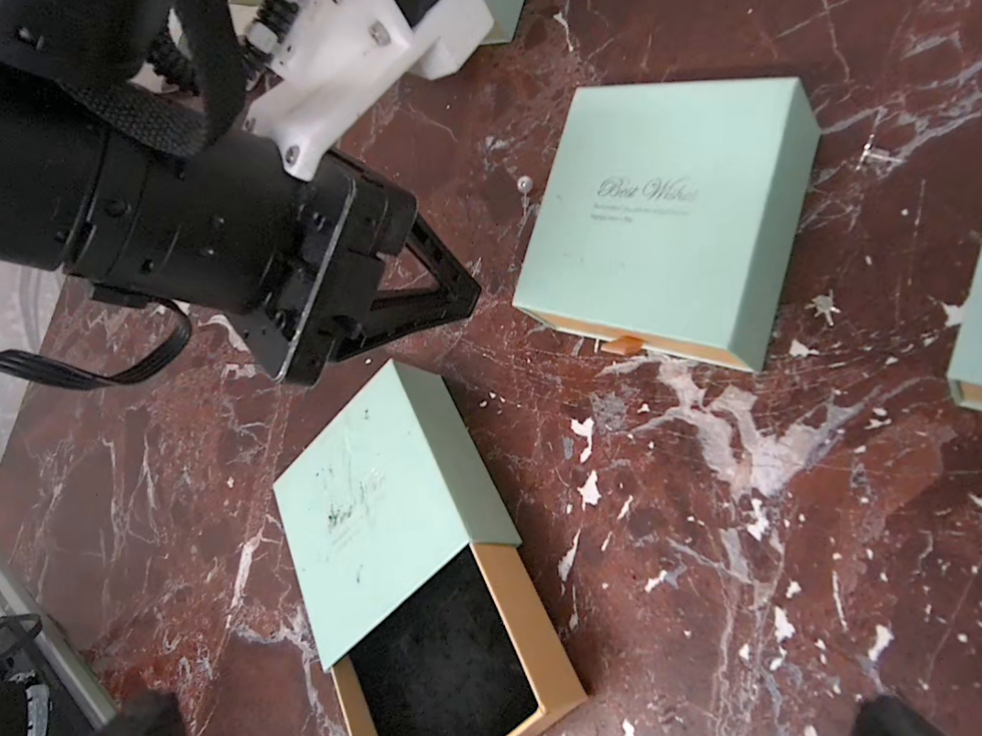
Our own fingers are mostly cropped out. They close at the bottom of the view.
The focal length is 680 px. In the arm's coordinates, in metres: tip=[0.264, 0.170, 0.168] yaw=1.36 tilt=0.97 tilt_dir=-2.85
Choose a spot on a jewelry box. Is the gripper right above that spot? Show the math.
Jewelry box: pixel (391, 494)
Going straight down, the gripper lands at: (797, 657)
Offset right in the image ≈ -0.148 m
Offset up in the image ≈ 0.054 m
Image right, in the arm's axes = (cos(yaw), sin(yaw)) = (cos(1.36), sin(1.36)) = (0.209, 0.978)
Image up, in the arm's axes = (-sin(yaw), cos(yaw)) = (-0.978, 0.209)
Move = offset right · image right + offset up · image up = -0.148 · (0.209, 0.978) + 0.054 · (-0.978, 0.209) = (-0.084, -0.133) m
Goal = tip + move = (0.264, 0.170) + (-0.084, -0.133) = (0.180, 0.037) m
Length of the move = √((-0.084)² + (-0.133)²) = 0.157 m
Lined up (within 0.02 m)? 0.157 ≥ 0.02, so no
